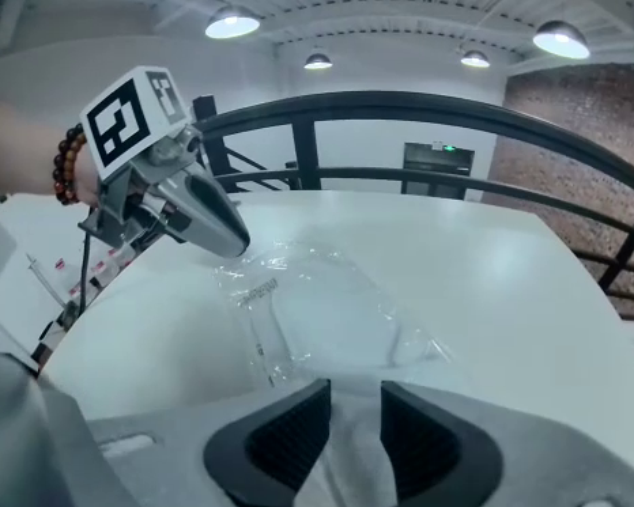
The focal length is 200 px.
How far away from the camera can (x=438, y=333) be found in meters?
0.157

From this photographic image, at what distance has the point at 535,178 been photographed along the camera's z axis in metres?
2.274

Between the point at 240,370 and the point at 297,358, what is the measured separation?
0.054 m

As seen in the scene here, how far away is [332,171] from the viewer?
0.607m

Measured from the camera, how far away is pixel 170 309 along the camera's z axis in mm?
236

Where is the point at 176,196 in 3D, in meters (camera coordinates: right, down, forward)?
(-0.122, -0.051, 0.166)

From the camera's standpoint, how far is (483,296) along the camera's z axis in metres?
0.176

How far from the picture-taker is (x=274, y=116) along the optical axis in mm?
548

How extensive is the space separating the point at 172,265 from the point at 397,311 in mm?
343

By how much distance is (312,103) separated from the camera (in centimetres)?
49.9

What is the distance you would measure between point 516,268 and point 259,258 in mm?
356

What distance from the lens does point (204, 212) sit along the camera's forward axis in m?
0.187

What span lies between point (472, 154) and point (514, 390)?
5842 mm

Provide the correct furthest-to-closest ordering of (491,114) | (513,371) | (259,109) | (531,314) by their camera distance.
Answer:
1. (259,109)
2. (491,114)
3. (531,314)
4. (513,371)

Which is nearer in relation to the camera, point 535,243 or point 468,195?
point 535,243

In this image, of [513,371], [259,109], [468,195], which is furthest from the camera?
[468,195]

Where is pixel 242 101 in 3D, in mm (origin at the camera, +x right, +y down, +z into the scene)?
(-1593, -3099, 3766)

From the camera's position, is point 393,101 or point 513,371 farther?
point 393,101

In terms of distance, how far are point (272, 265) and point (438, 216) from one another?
28.4 cm

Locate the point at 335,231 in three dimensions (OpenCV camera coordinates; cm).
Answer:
(2.7, -3.3, 31.4)

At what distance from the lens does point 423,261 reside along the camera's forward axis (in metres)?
0.236

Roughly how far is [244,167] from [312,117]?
352.5 cm

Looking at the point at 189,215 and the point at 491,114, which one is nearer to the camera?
the point at 189,215
